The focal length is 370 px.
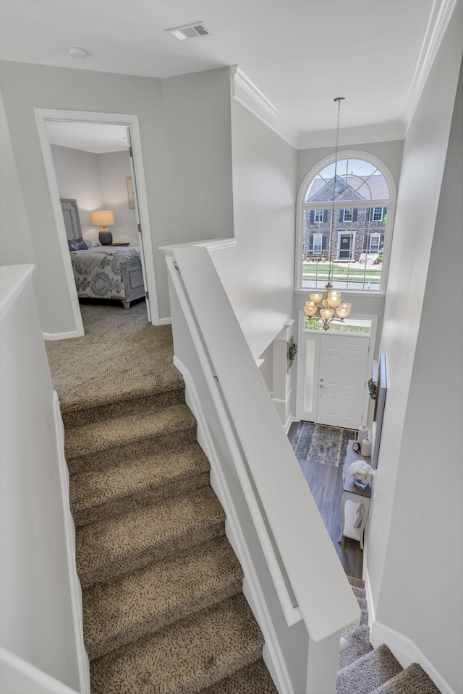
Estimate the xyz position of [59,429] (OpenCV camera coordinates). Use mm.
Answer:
(-988, 476, 2115)

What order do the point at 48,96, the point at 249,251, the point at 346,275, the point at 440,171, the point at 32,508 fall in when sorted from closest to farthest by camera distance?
the point at 32,508 → the point at 440,171 → the point at 48,96 → the point at 249,251 → the point at 346,275

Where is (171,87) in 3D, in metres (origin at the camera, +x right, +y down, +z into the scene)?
(-0.54, -2.32, 3.29)

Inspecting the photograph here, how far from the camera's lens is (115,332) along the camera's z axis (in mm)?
3686

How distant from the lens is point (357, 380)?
661 centimetres

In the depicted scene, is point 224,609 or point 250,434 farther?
point 224,609

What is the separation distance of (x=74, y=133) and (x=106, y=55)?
3180 millimetres

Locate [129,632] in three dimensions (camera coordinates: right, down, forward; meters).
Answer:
(-0.45, 1.26, 1.62)

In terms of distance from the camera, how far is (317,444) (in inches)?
253

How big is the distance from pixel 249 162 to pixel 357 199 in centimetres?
298

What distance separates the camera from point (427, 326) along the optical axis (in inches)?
78.3

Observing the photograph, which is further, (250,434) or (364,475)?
(364,475)

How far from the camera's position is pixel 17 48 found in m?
2.62

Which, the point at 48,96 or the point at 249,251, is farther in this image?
the point at 249,251

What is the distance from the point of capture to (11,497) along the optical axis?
105cm

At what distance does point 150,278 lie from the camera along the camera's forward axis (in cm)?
379

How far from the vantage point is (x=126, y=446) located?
2.21 m

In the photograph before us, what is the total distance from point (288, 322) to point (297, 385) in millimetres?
1403

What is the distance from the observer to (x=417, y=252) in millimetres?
2451

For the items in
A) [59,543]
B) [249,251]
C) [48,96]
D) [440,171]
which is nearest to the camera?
[59,543]

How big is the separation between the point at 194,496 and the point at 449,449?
4.75 ft

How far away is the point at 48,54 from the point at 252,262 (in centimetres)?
238

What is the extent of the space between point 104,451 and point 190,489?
55 cm
